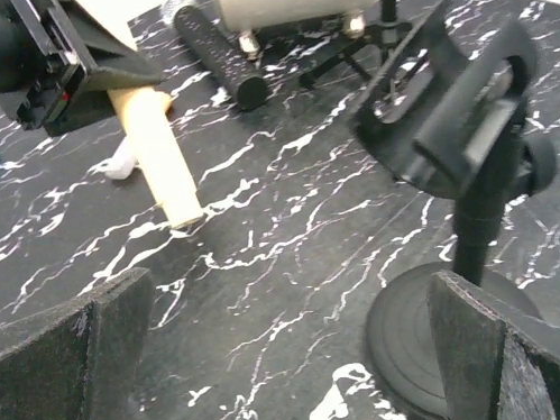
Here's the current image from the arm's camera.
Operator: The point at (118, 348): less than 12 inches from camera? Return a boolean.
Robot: true
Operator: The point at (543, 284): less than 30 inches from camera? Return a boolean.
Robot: true
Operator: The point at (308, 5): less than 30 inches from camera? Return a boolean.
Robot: true
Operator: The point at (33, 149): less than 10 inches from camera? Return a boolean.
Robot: false
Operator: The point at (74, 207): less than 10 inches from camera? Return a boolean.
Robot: false
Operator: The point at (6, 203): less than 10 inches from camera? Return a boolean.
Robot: false
